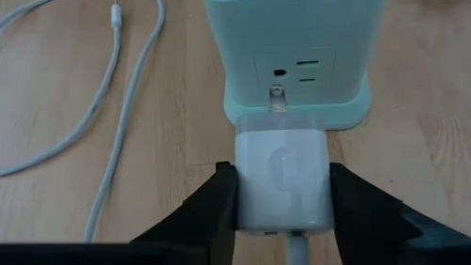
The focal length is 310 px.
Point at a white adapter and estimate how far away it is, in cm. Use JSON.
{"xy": [282, 161], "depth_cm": 10.1}
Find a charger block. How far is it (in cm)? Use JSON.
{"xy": [296, 3], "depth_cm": 10.3}
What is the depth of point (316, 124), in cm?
10.7
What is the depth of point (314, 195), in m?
0.096
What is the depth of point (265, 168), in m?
0.100
